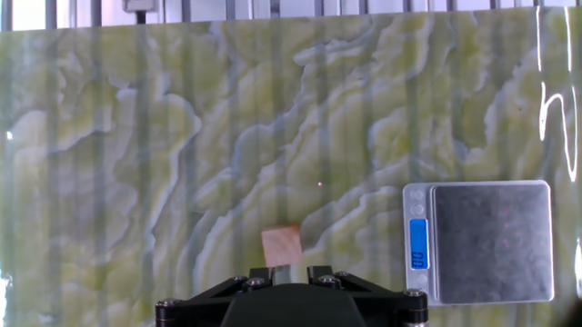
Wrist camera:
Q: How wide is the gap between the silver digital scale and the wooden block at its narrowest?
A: 9.1 cm.
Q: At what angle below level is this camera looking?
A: 87°.
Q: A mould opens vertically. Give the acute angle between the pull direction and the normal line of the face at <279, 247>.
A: 1°.
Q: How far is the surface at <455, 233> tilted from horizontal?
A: 3°.
